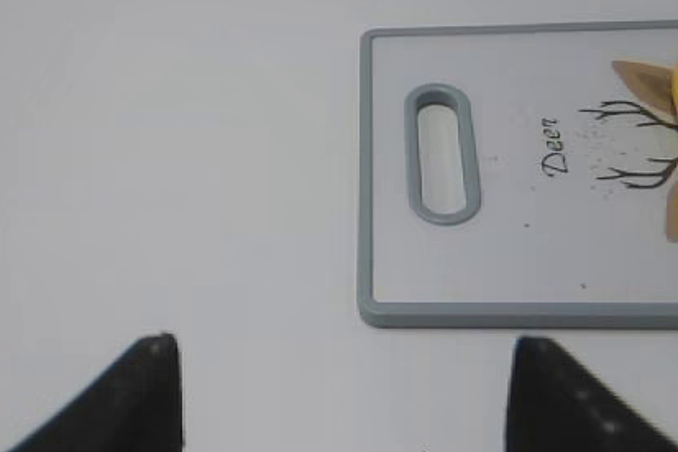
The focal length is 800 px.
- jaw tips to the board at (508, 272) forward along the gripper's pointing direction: 0.26 m
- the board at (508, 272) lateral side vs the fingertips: Right
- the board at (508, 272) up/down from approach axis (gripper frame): Down by 0.11 m
